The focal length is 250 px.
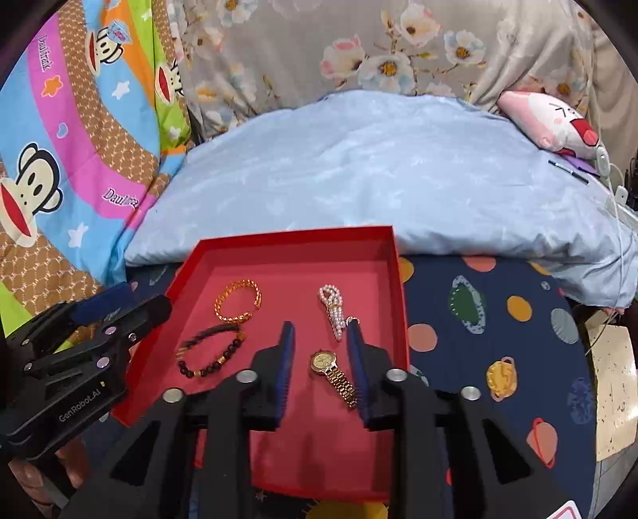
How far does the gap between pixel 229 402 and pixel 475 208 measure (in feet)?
1.108

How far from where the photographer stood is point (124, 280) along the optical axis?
13.78 inches

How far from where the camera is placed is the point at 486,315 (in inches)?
7.99

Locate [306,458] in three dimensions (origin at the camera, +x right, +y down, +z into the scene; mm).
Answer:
(-11, 143, 146)

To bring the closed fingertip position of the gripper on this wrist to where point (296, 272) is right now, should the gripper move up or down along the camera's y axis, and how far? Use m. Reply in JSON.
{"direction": "up", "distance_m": 0.032}

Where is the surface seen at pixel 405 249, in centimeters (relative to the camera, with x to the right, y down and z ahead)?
(9.6, -2.2, 26.8)

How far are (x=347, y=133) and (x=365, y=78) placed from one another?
0.422 metres

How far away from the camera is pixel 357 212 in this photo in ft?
0.977

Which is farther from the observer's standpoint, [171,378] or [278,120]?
[278,120]

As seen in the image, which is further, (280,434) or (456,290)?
(456,290)

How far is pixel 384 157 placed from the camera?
1.373 feet

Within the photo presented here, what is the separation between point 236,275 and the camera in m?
0.299

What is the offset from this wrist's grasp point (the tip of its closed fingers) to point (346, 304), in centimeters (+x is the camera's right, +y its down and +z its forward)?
(2.5, 0.0, 11.6)

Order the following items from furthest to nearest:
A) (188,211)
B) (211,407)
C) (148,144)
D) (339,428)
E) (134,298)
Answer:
(148,144) → (188,211) → (134,298) → (339,428) → (211,407)

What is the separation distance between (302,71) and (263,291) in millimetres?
895

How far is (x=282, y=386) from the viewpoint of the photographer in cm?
7.5

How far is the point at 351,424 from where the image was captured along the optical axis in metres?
0.161

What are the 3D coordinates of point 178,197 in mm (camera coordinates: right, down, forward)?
(-294, -146, 437)

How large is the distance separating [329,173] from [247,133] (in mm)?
534

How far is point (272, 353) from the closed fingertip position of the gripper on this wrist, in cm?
4.3

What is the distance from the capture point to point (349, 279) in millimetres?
266

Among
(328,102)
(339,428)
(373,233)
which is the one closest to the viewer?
(339,428)

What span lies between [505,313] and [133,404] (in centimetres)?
38.0

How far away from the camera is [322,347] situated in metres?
0.215

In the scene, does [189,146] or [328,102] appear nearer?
[189,146]

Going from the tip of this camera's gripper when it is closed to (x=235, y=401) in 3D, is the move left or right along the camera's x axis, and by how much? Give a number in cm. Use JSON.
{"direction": "left", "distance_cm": 2.6}

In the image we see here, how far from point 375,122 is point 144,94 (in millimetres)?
710
